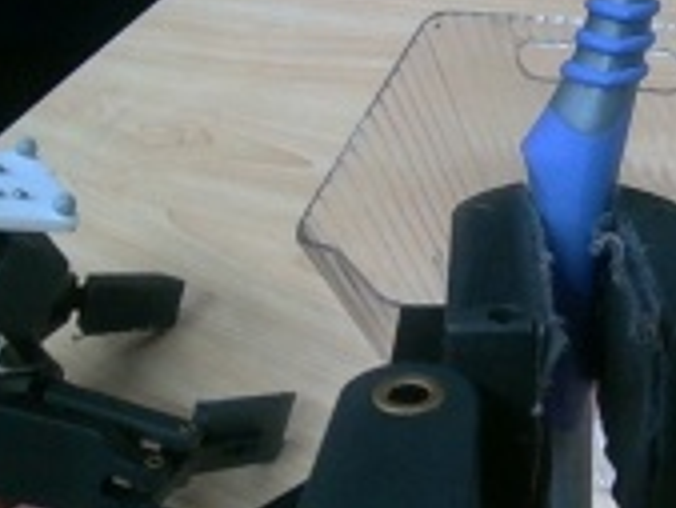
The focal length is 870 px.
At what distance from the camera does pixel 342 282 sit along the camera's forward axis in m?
0.240

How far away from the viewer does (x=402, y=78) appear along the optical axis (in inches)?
10.32

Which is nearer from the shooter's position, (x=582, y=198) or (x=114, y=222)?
(x=582, y=198)

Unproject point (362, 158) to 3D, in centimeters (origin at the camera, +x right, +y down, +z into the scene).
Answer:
(0.8, -2.8, 25.5)

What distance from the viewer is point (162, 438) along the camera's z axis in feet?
0.920

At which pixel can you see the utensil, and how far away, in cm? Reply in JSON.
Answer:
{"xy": [578, 154], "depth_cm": 9.4}

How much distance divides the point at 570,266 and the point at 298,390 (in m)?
0.253

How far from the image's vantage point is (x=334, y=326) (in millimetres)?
358

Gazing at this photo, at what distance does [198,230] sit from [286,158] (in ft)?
0.185

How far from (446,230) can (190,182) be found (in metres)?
0.204

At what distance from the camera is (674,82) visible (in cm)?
23.5

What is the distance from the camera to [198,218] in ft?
1.442

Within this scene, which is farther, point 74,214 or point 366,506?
point 74,214

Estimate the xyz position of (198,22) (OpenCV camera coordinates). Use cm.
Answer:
(-8.9, -15.2, 58.3)

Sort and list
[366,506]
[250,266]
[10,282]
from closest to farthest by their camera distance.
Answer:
[366,506] < [10,282] < [250,266]

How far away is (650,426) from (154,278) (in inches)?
12.67

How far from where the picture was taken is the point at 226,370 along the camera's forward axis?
36.5 cm

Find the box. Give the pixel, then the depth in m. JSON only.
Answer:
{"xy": [434, 122], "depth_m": 0.276}

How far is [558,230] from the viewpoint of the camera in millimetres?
98
